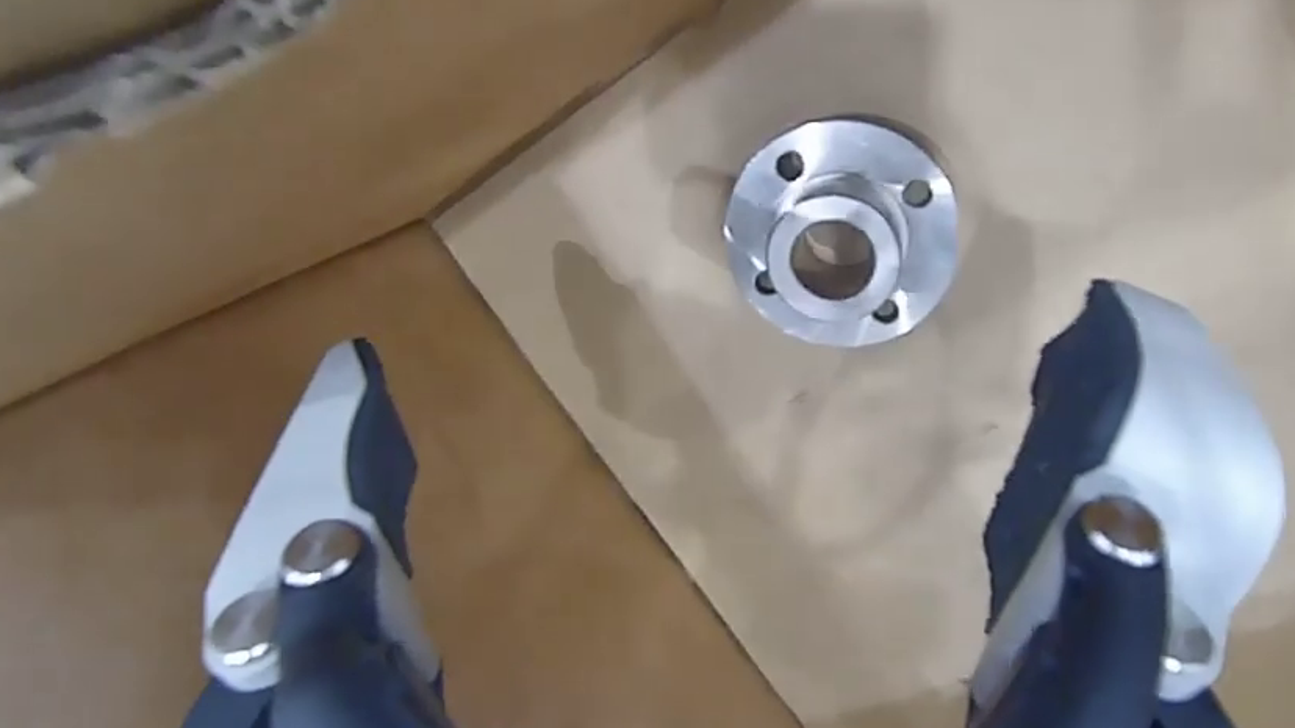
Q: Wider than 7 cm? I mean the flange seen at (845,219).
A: nope
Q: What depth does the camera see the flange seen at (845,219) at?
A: 168 mm
